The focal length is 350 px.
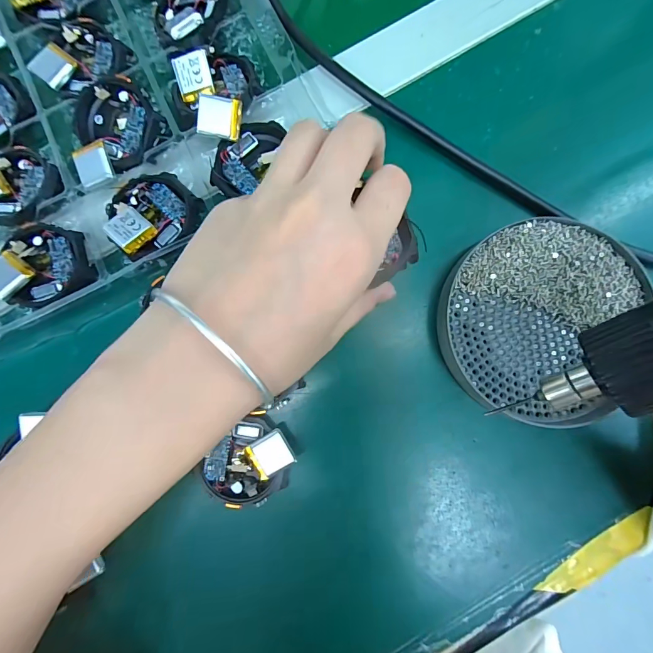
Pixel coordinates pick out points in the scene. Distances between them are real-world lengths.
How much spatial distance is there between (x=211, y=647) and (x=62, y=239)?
0.864 feet

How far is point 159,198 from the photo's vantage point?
0.674ft

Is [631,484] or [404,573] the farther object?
[404,573]

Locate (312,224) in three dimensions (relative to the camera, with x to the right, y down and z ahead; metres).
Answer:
(-0.005, -0.034, 0.117)

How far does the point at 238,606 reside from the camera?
226 mm

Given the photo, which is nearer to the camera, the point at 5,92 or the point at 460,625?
the point at 460,625

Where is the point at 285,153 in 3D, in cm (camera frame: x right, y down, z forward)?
(-1.7, -6.9, 14.0)

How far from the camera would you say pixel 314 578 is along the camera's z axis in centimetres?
24.5

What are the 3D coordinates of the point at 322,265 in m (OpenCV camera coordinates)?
(-0.001, -0.021, 0.119)

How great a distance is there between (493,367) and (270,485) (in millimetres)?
143

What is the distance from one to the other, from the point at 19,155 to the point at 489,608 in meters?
0.386

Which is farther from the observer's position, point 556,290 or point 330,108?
point 330,108

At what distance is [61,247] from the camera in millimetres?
202

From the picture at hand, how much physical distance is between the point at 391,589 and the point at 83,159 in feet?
1.126

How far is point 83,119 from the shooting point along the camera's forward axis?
0.213 meters

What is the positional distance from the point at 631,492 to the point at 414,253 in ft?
0.623

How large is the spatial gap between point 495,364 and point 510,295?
4.1 centimetres

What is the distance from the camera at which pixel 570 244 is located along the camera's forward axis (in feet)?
0.655

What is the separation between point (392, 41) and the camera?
231mm

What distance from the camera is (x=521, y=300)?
20.5cm

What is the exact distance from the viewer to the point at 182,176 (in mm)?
218
